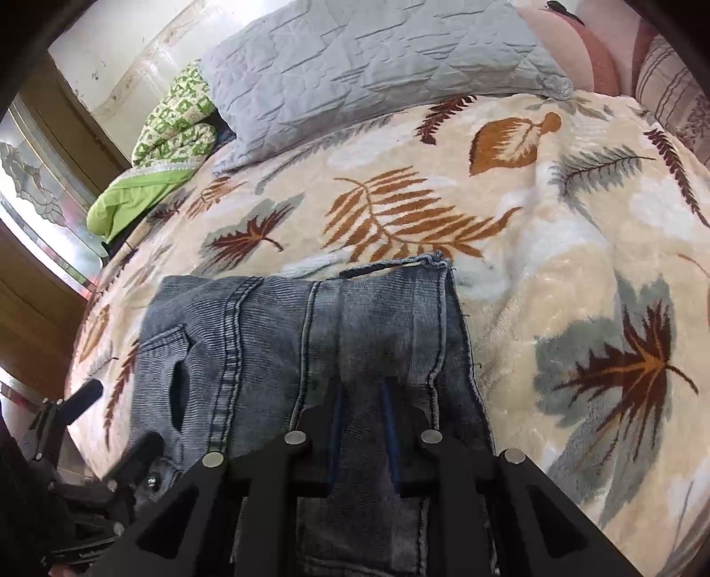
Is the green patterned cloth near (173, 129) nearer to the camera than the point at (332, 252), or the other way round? The point at (332, 252).
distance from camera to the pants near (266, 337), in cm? 13.0 centimetres.
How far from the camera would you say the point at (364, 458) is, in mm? 105 millimetres.
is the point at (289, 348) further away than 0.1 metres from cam Yes.
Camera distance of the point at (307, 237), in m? 0.235 metres.
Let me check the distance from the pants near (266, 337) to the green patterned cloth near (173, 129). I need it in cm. 67.2 centimetres.
